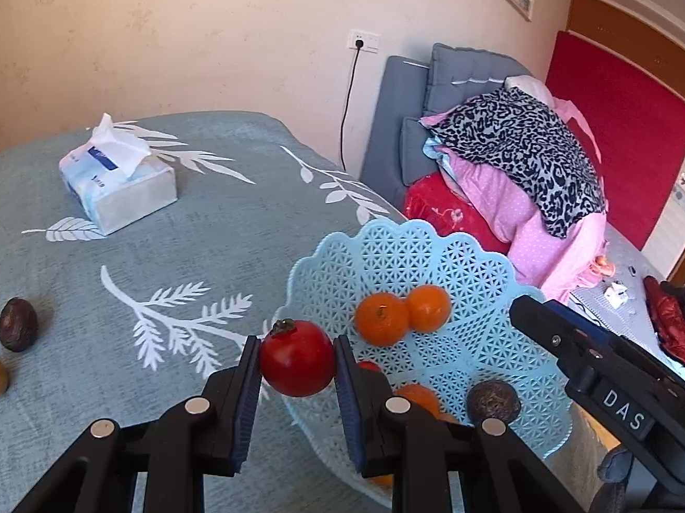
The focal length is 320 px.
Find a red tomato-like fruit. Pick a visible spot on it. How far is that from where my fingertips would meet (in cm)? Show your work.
Where the fingertips would meet: pixel (296, 347), depth: about 13.1 cm
Red tomato-like fruit: pixel (298, 358), depth: about 10.8 cm
Ahead = object depth - fingertip depth = 10.8 - 13.1 = -2.3 cm
Right of the fingertips: about 0.1 cm
Down from the fingertips: about -0.2 cm
Straight-line distance = sqrt(ahead^2 + right^2 + down^2) = sqrt((-2.3)^2 + 0.1^2 + (-0.2)^2) = 2.3 cm
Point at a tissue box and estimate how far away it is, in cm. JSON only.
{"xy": [119, 184], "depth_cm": 25.3}
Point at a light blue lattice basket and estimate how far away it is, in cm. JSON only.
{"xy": [429, 254], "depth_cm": 25.3}
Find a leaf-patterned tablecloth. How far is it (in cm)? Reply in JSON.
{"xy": [144, 259], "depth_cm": 25.3}
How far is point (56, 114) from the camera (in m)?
0.718
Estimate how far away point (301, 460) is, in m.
0.162
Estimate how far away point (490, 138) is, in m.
1.153
